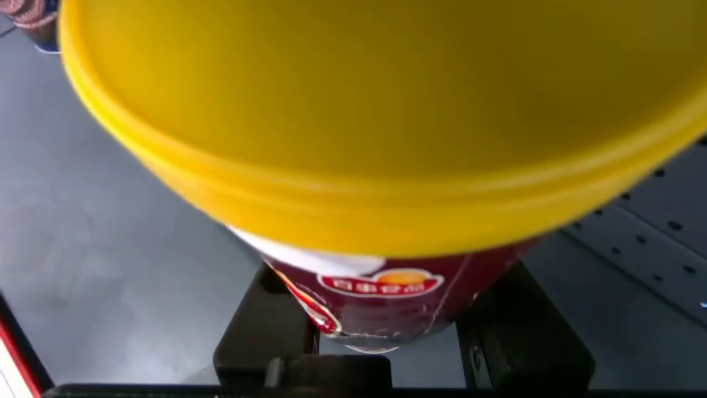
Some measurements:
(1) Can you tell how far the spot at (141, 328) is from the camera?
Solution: 23.2 cm.
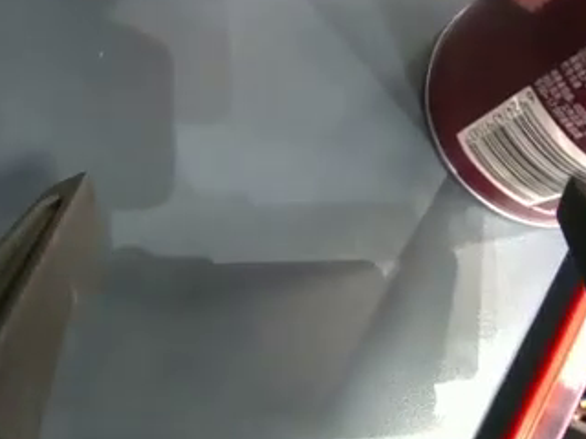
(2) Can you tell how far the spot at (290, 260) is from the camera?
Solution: 15.1 cm.
